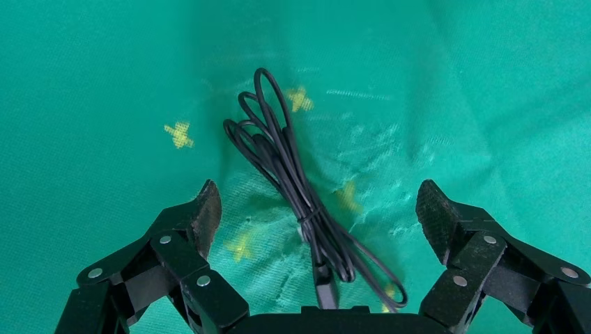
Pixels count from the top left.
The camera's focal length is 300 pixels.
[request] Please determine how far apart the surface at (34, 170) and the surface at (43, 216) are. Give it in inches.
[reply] approximately 0.9 inches
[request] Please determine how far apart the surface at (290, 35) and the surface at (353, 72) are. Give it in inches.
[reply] approximately 1.7 inches
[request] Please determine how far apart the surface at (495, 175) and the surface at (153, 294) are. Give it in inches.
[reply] approximately 7.3 inches
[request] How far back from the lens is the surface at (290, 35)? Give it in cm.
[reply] approximately 17.4 centimeters
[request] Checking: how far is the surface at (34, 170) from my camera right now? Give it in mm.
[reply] approximately 156 millimeters
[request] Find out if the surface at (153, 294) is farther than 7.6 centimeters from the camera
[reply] yep
